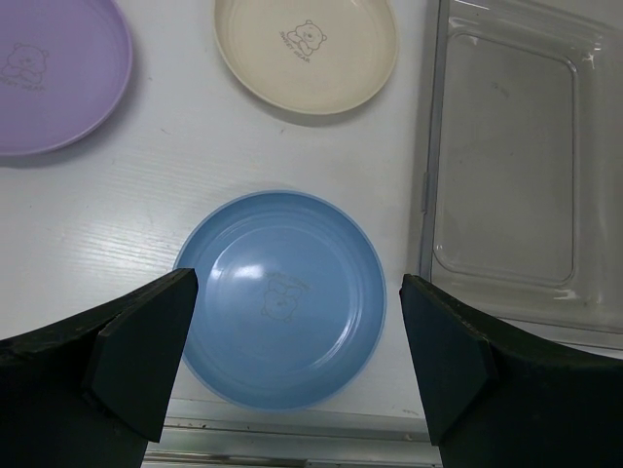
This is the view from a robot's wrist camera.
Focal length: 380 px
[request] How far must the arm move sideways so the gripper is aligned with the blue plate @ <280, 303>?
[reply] Something like 0.9 inches left.
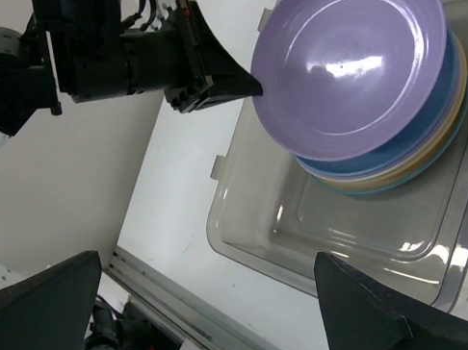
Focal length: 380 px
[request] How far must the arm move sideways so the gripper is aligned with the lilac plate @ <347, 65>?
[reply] Something like 5.2 inches right.
